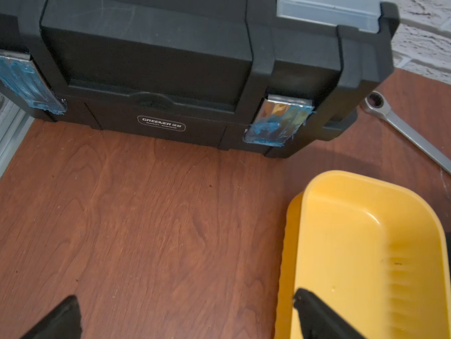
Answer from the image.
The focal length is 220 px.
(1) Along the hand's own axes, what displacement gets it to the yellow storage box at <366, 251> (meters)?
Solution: Right 0.235 meters, down 0.141 meters, forward 0.161 meters
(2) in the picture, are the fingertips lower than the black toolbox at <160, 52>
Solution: Yes
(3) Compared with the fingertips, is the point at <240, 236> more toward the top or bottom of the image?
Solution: Top
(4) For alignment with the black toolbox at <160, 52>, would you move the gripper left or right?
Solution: Left
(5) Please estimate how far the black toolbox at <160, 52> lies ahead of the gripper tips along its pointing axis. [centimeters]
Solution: Roughly 14.0 centimeters
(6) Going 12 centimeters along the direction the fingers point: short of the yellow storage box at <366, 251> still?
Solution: Yes
